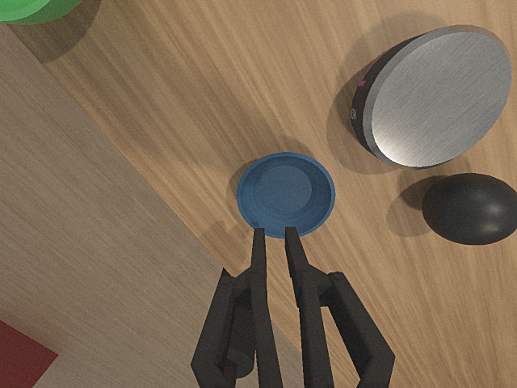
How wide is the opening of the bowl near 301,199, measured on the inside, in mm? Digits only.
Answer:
78
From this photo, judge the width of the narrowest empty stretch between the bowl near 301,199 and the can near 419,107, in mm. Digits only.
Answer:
32
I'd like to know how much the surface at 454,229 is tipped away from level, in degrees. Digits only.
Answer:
50
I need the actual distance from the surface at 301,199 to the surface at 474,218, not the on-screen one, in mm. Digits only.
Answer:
122
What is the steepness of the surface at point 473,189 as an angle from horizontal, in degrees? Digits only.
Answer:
66
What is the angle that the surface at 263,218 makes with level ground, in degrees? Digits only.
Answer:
50
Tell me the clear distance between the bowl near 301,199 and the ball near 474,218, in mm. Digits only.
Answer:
73
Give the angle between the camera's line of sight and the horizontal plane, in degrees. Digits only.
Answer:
62
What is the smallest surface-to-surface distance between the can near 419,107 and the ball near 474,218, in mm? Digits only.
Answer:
21
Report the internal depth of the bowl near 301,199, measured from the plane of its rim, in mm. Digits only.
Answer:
17
